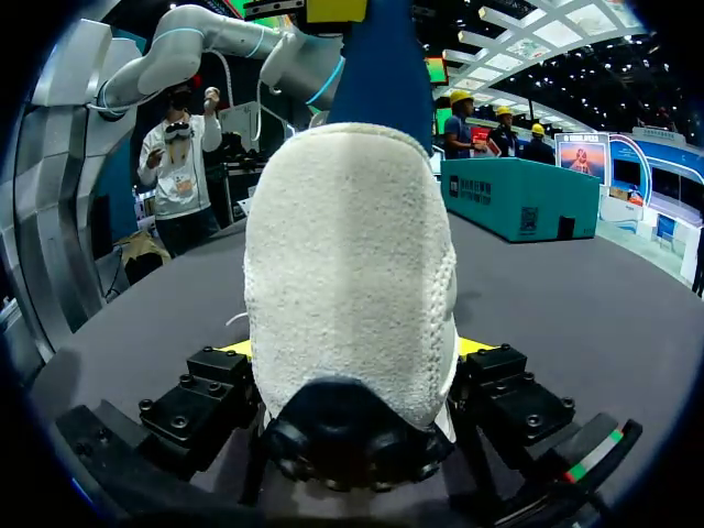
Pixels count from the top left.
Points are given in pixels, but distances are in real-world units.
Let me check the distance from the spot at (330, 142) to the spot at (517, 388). It comes to 9.5 cm.
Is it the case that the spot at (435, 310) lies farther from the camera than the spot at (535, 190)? no
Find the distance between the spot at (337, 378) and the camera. 5.3 cm, roughly.
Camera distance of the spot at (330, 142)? It's about 6.1 cm away.
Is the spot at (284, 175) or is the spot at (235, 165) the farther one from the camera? The spot at (235, 165) is more distant.
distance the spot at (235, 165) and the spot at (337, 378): Just about 226.0 cm.
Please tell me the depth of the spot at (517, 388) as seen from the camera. The camera is 5.2 cm from the spot at (517, 388).
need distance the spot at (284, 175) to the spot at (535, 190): 40.1 cm or so.
